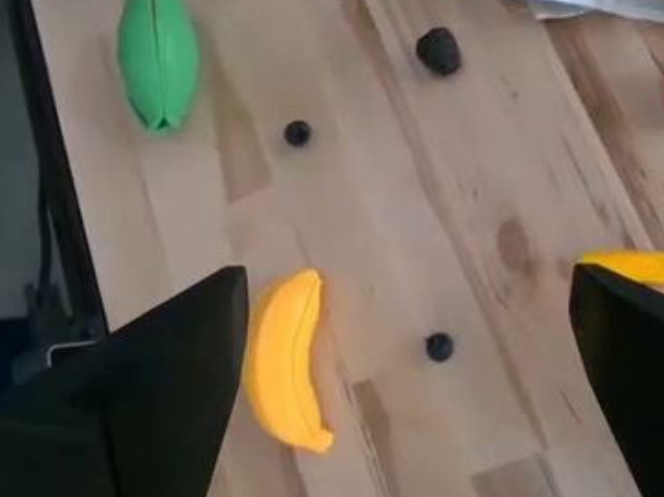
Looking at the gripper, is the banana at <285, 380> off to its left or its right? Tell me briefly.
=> Pretty sure it's left.
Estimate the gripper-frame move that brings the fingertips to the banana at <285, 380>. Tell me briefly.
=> Go 0.050 metres left, 0.149 metres down and 0.160 metres forward.
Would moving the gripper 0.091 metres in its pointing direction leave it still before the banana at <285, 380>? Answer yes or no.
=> Yes.
